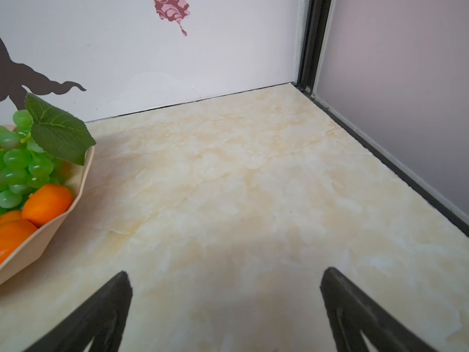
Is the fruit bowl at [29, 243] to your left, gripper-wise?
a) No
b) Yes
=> b
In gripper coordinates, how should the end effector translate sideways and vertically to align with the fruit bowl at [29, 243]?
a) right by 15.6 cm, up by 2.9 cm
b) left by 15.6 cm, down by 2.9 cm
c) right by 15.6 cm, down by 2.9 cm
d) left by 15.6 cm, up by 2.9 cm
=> b
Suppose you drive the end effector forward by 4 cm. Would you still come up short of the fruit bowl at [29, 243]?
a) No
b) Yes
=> b
